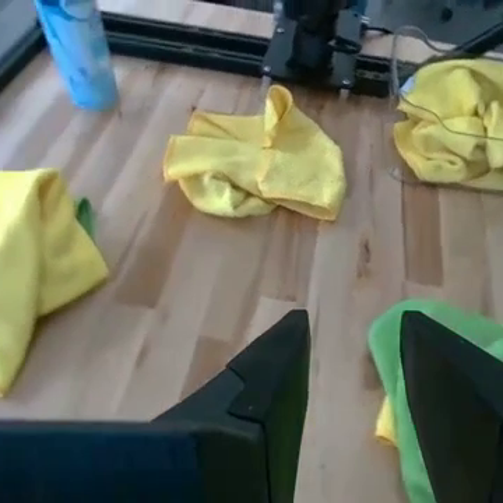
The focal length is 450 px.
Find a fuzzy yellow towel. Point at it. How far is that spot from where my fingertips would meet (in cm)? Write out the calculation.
Where the fingertips would meet: pixel (360, 334), depth: about 11.0 cm
Fuzzy yellow towel: pixel (478, 125), depth: about 50.2 cm
Forward = object depth - fingertip depth = 50.2 - 11.0 = 39.2 cm
Right of the fingertips: about 16.8 cm
Down from the fingertips: about -16.4 cm
Total distance = sqrt(forward^2 + right^2 + down^2) = sqrt(39.2^2 + 16.8^2 + (-16.4)^2) = 45.7 cm
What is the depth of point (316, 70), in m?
0.616
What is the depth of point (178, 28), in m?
0.651
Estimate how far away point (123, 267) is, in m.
0.424
